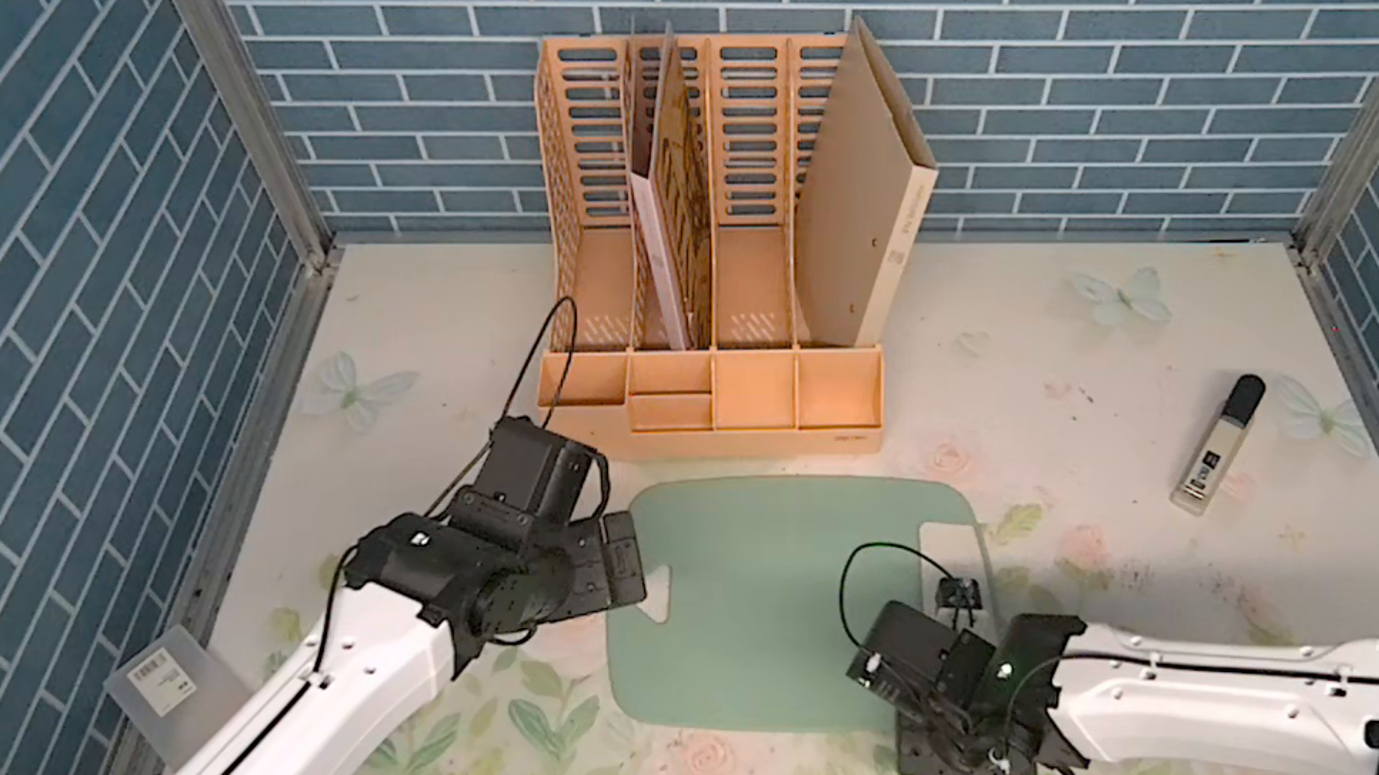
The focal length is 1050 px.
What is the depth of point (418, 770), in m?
0.851
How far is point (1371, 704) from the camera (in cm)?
47.4
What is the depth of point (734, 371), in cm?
101.1
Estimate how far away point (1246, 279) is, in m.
1.219
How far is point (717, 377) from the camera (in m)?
1.011
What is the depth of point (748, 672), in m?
0.900
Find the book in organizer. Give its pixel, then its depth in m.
(668, 203), 0.911 m
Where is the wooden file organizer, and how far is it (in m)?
(675, 253), 0.952 m
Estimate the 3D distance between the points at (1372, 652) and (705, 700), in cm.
55.0
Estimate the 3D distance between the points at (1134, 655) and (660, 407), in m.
0.546
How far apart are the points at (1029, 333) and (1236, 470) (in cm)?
25.0
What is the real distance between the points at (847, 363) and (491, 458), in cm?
45.5
